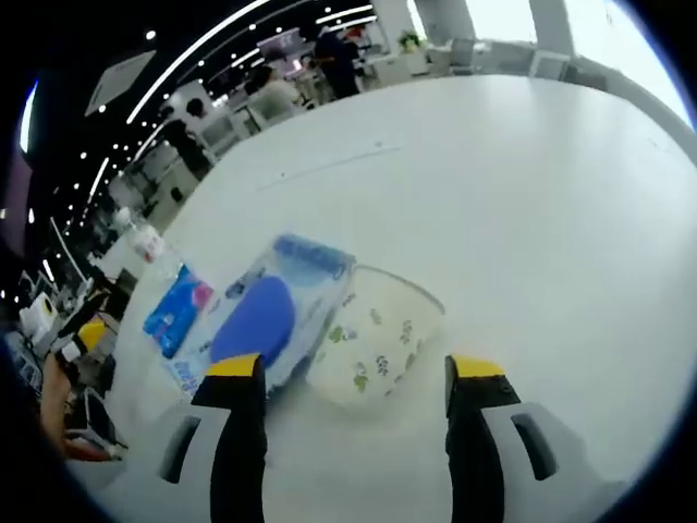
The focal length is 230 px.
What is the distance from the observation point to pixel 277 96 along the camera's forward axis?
176.0 cm

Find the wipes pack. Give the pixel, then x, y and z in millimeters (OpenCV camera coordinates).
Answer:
(268, 317), at (-75, 53, 191)

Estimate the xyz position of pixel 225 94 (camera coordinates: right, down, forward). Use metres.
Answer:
(-1.777, -2.291, 2.268)

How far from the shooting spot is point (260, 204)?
1.269ft

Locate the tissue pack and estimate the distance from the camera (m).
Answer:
(176, 307), 0.258 m

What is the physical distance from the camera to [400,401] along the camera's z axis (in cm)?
13.8

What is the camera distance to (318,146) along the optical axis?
1.545 feet

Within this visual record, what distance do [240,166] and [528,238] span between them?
74.8 cm

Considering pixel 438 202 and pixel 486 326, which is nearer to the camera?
pixel 486 326

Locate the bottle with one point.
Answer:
[147,241]

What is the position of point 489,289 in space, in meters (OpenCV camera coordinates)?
(0.112, 0.026, 0.164)

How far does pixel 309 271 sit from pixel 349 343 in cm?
10.4

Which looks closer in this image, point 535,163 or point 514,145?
point 535,163

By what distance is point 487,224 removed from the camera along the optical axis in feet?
0.662

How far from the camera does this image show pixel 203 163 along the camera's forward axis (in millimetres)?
2628

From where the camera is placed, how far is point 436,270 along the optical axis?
193 millimetres

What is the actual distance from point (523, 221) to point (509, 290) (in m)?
0.085

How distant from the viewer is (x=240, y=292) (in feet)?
0.745

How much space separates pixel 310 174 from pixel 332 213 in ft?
0.460

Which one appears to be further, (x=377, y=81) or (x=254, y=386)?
(x=377, y=81)
